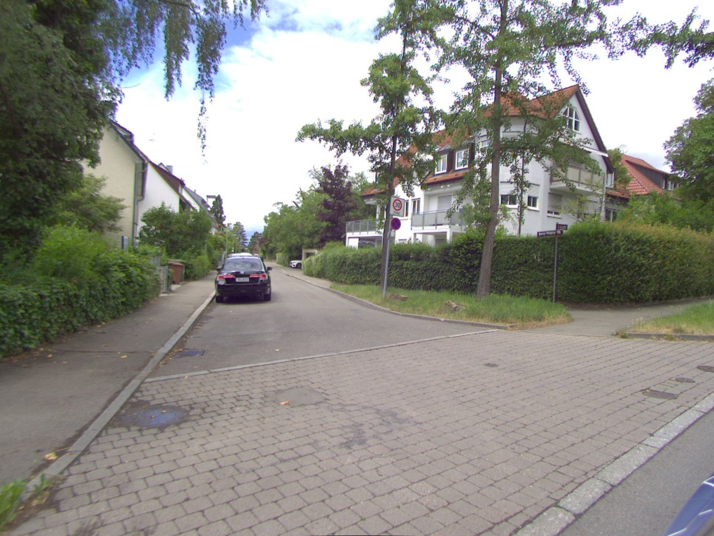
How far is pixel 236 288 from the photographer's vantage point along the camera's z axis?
1403 centimetres

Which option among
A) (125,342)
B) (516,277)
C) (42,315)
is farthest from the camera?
(516,277)

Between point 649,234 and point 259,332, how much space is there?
43.3 ft

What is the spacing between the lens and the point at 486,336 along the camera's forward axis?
8.63 meters

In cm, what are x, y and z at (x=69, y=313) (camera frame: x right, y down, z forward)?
(-471, 71, 734)

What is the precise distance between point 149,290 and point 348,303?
622 centimetres

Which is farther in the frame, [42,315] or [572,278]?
[572,278]

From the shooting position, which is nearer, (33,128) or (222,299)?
(33,128)

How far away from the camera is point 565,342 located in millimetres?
8237

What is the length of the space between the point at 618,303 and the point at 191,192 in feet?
201

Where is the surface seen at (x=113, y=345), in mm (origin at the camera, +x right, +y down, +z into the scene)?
(-3895, 1185, 7134)

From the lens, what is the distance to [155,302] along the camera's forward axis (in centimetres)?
1295

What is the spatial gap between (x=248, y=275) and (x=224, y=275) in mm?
767

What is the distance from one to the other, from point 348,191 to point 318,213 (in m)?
3.77

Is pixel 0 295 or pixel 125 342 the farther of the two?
pixel 125 342

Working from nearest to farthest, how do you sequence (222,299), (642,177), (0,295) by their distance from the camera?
(0,295)
(222,299)
(642,177)

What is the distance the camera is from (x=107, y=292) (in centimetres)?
888

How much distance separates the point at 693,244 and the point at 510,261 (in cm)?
698

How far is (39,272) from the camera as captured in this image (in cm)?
695

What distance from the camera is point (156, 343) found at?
24.6ft

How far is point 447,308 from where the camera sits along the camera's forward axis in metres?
11.4

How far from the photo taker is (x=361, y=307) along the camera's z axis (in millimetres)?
14060

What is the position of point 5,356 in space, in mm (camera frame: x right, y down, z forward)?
(-4426, 1068, 5636)
